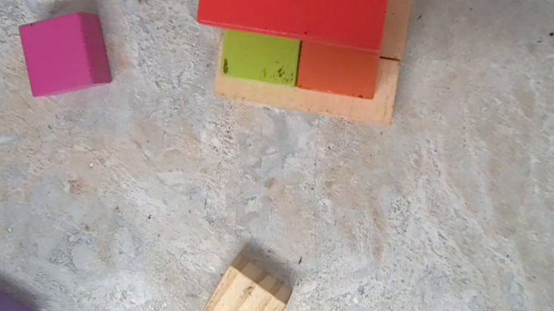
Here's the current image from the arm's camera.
> What should the robot do to move the magenta cube at (64, 50) to where the orange block at (337, 69) is? Give the distances along the camera's left/right, up/down and forward/back. (in centimetres)
right by 11.6 centimetres, then down by 1.0 centimetres, then back by 2.8 centimetres
> what's the camera-frame offset from the green block at (257, 57) to the magenta cube at (64, 50) (left/right, up/down, forward/back)? (in centimetres)
left by 8.6 centimetres, then up by 0.5 centimetres, then forward by 2.5 centimetres
> Is the magenta cube at (64, 50) too big across to fit between gripper fingers set to 2 centimetres? Answer yes or no.
yes
